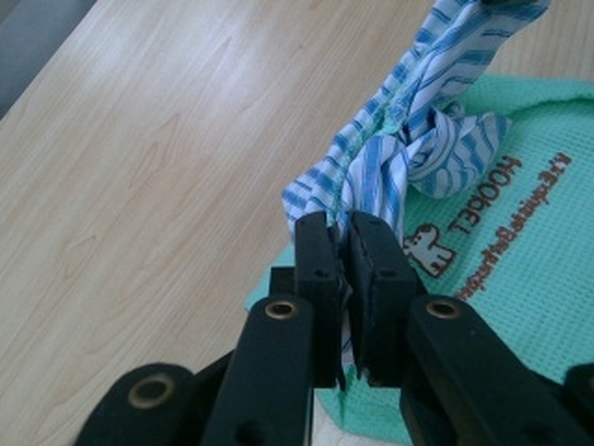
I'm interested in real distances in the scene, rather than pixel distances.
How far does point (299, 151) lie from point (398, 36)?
95mm

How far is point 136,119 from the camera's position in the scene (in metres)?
0.289

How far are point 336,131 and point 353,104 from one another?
0.019 meters

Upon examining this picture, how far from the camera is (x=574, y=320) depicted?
153mm

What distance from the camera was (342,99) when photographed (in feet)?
0.776

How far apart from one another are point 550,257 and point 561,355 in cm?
3.9

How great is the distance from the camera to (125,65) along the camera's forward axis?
12.67 inches

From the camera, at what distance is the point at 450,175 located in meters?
0.161

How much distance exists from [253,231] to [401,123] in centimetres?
12.2

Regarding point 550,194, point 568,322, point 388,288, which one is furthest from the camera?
point 550,194

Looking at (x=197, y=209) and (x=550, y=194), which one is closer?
(x=550, y=194)

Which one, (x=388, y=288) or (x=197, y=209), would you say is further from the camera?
(x=197, y=209)

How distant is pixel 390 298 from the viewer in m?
0.074

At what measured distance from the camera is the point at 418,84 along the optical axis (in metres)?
0.110

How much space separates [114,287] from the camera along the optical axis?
0.762 feet

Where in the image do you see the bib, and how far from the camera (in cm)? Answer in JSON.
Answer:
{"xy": [552, 270], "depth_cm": 16.2}

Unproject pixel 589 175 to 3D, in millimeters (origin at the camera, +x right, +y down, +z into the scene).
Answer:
(125, -20, 171)

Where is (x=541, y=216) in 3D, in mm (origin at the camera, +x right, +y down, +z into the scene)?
(104, -3, 171)
